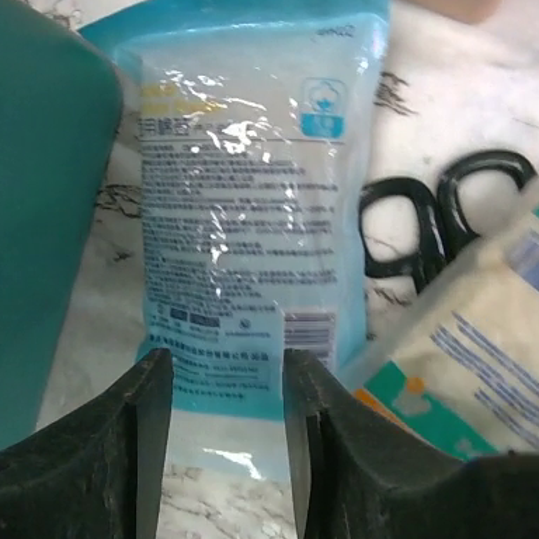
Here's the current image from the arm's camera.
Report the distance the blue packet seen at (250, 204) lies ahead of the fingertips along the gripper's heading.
approximately 2.0 in

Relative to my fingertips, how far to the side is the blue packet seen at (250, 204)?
right by 0.3 in

